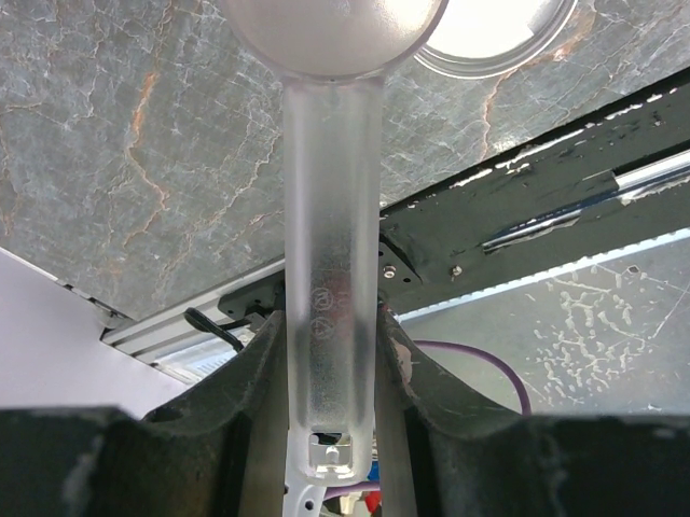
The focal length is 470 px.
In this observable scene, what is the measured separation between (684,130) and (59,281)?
57.2 cm

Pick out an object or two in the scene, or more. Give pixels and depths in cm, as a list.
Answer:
- translucent plastic scoop (332, 162): 11.3 cm

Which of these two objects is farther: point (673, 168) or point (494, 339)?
point (494, 339)

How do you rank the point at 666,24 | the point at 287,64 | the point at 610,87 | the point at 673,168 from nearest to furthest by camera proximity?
the point at 287,64
the point at 666,24
the point at 610,87
the point at 673,168

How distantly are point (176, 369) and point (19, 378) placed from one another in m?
0.176

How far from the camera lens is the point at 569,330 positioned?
1.420 ft

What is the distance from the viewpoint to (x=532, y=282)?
0.385m

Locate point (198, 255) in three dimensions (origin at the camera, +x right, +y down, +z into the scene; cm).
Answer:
(-13.1, -0.2, 41.4)

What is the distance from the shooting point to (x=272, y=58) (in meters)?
0.106

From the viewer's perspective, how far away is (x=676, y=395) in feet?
1.669

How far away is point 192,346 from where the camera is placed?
0.552 metres

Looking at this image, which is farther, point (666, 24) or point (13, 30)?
point (13, 30)

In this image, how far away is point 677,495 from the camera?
1.22 inches

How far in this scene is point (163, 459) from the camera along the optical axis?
4.3cm

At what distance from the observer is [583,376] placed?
498mm

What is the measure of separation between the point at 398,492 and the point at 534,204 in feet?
0.939

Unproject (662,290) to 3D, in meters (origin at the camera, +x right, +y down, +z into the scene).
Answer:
(0.254, 0.025, 0.373)

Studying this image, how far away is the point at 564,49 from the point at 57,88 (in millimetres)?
299
